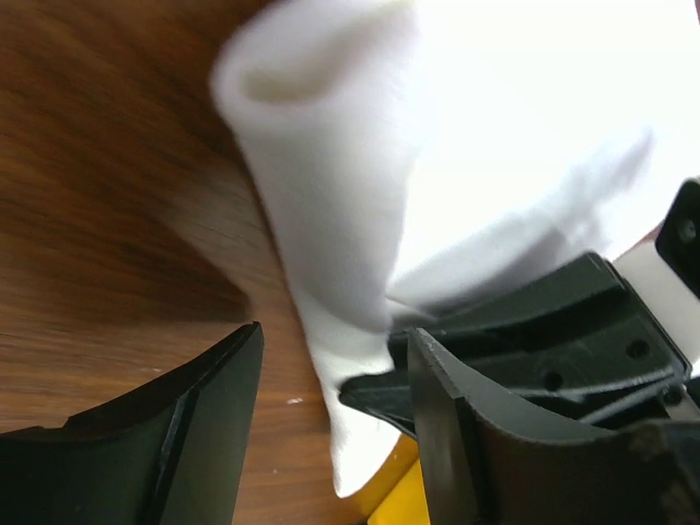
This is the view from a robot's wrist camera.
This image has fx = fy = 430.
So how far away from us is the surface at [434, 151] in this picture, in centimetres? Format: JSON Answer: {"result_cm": 13.5}
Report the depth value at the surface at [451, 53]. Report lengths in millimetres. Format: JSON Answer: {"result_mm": 110}
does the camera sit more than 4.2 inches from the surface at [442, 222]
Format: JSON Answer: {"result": true}
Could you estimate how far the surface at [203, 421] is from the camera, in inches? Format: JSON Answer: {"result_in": 3.6}
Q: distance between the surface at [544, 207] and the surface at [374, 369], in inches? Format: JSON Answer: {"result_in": 4.1}
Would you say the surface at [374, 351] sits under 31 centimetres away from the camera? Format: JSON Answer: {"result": true}
